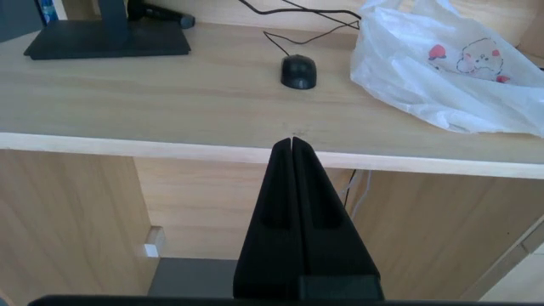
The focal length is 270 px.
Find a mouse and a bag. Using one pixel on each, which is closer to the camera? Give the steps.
Mouse: at (299, 71), depth: about 38.2 cm
Bag: at (435, 52), depth: about 49.2 cm
Comparison: 38.2 < 49.2
Answer: mouse
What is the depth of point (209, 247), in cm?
114.5
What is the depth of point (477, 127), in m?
0.302
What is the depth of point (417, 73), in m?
0.324
